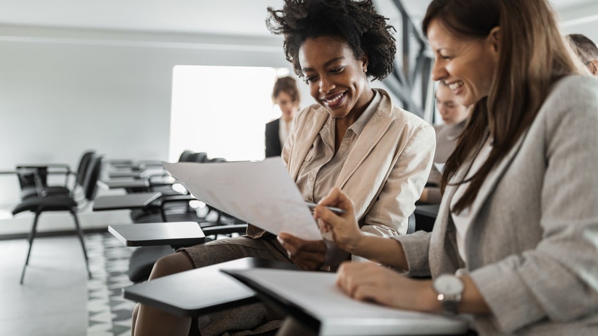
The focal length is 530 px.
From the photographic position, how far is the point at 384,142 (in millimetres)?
1669

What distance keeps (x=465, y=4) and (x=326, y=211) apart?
1.74 feet

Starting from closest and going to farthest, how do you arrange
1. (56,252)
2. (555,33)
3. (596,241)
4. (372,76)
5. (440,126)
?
(596,241) → (555,33) → (372,76) → (440,126) → (56,252)

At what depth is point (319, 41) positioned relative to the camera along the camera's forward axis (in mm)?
1834

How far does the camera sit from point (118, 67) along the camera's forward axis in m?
7.48

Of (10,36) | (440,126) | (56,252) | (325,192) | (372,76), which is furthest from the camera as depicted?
(10,36)

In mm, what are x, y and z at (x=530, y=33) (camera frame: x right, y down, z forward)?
(410, -239, 937)

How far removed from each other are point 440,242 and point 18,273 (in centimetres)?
449

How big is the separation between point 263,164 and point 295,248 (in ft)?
1.22

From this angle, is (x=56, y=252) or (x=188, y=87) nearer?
(x=56, y=252)

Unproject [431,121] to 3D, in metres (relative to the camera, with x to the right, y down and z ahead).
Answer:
(2.06, -0.72, 8.23)

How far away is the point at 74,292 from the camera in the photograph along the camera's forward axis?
4082mm

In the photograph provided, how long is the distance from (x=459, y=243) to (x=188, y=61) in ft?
23.8

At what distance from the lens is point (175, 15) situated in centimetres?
634

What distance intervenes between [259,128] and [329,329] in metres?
7.91

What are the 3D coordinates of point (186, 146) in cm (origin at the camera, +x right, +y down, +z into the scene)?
(-171, -32, 805)

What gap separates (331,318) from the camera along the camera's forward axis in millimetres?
681

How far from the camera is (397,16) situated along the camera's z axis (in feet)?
23.9

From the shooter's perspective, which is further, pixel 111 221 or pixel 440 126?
pixel 111 221

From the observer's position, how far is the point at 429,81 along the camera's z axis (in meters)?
8.03

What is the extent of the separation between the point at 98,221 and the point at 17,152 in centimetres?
141

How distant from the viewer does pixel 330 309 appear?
730 mm

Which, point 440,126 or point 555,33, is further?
point 440,126
